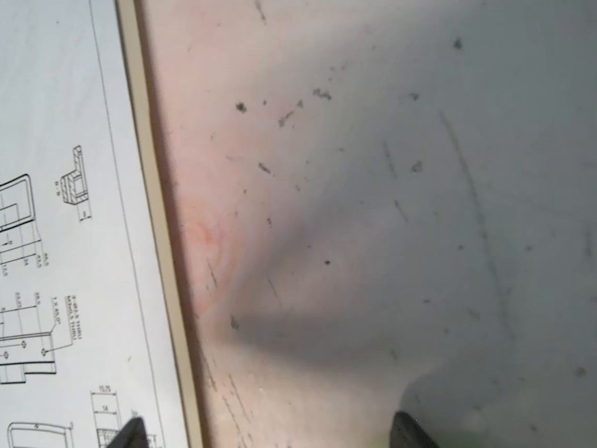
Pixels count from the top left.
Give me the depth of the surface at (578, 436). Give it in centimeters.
approximately 8.7 centimeters
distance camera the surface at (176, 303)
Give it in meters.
approximately 0.122 meters
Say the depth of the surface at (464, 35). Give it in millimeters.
approximately 93 millimeters
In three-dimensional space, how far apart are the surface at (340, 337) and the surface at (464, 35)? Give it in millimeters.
approximately 81 millimeters
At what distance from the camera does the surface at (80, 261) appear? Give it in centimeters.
approximately 13.8 centimeters
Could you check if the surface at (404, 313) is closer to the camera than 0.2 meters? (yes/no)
yes
